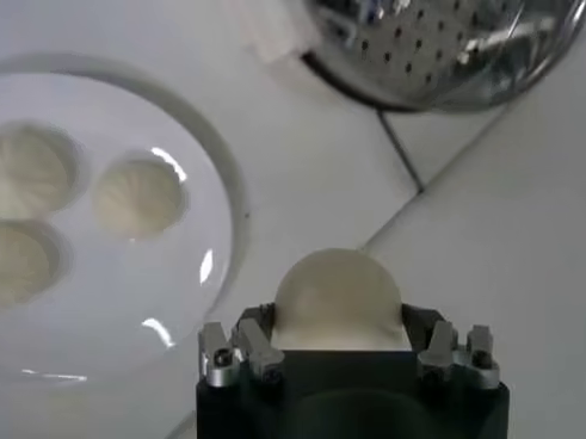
1. Using depth, how far is the point at (152, 38) from the point at (413, 177)?
a) 23.7 inches b) 38.5 inches c) 8.9 inches d) 14.5 inches
d
2. how about the point at (152, 38), is it farther than 10 inches from the camera
a) No b) Yes
b
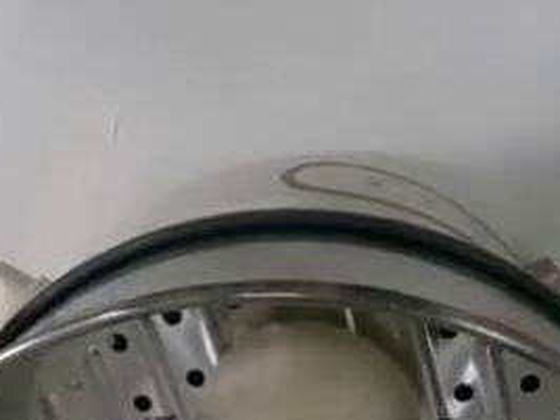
3. Using depth, how far is the point at (385, 306) from the point at (299, 356)?
a) 2.3 inches b) 1.0 inches c) 1.5 inches
a
4. how about the point at (385, 306), is it farther than 3 inches from the camera
a) Yes b) No
a
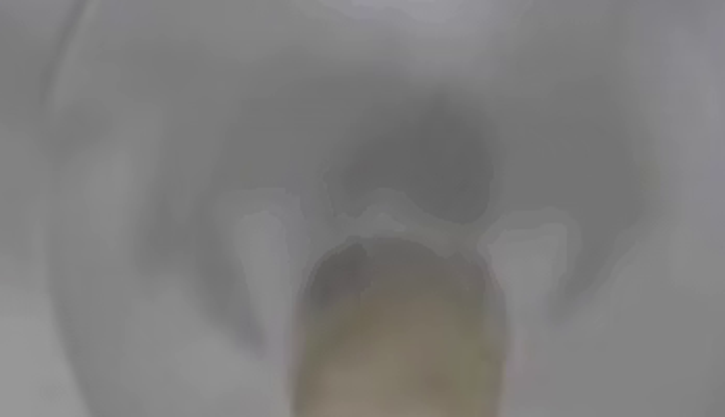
5. Using depth, how far is the point at (673, 174) from the point at (282, 401)?
a) 0.7 inches b) 3.5 inches c) 1.6 inches d) 7.5 inches
d
6. how about the point at (513, 28), is it farther than 20 inches from the camera
a) No b) Yes
a
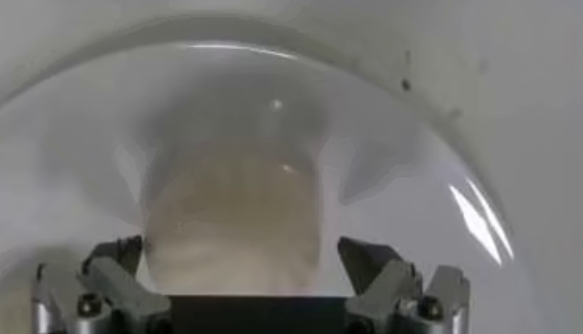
7. Using depth, how far is the point at (500, 259) from the point at (159, 57)?
a) 13.8 inches b) 7.8 inches c) 4.4 inches
b
8. how about the point at (340, 127), is it farther than 4.6 inches from the camera
a) No b) Yes
b
